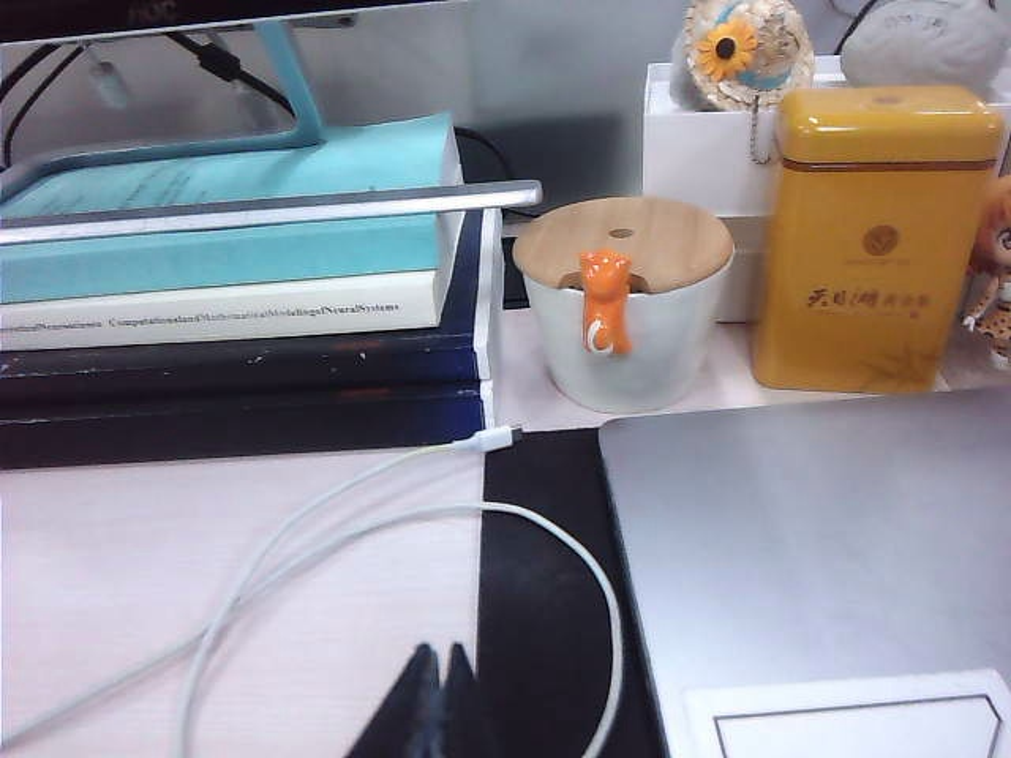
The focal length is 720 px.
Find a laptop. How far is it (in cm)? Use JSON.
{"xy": [808, 539], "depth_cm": 25.7}
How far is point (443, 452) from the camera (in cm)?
34.8
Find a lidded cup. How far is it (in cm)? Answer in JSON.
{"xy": [624, 324], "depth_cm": 31.3}
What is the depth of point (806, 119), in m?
0.307
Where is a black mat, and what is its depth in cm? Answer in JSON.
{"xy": [539, 476], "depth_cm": 32.4}
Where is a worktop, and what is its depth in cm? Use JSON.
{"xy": [127, 567], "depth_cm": 30.0}
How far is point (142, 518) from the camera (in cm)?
32.4
